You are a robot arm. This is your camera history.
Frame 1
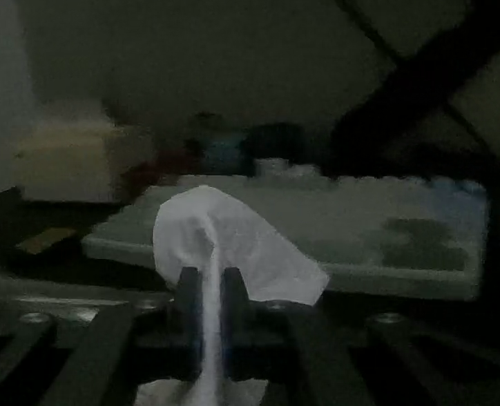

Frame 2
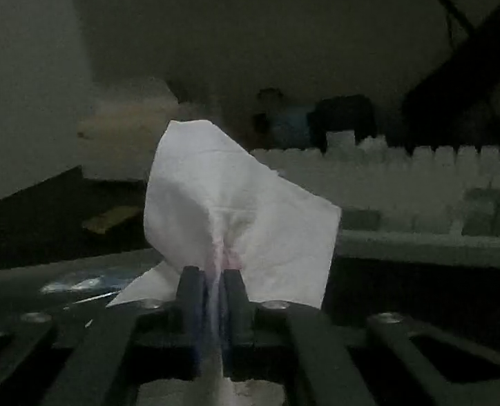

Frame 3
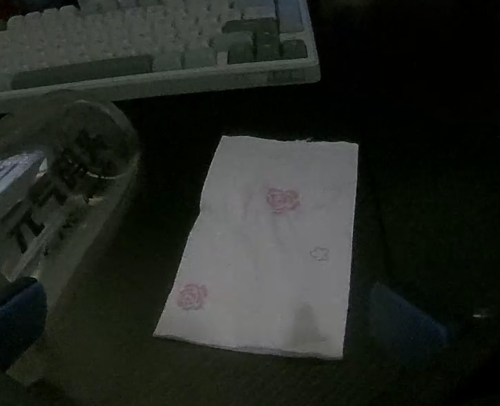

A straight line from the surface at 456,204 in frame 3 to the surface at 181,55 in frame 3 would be 0.218 m long.
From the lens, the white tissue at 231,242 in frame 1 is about 0.150 m away.
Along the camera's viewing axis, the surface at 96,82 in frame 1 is 0.705 m out.
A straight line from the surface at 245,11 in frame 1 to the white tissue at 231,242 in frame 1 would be 0.495 m long.
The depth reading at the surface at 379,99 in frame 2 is 0.573 m.
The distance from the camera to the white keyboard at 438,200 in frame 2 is 0.328 m.
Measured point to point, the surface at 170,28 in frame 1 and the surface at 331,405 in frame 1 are 0.629 m apart.
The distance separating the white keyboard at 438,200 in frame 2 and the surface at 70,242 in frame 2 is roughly 0.307 m.
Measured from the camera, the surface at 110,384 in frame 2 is 0.069 m away.
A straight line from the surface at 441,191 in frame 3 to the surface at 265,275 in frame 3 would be 0.106 m long.
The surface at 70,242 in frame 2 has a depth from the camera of 0.439 m.
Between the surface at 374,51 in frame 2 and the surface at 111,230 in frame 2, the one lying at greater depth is the surface at 374,51 in frame 2.
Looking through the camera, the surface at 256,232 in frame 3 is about 0.257 m away.
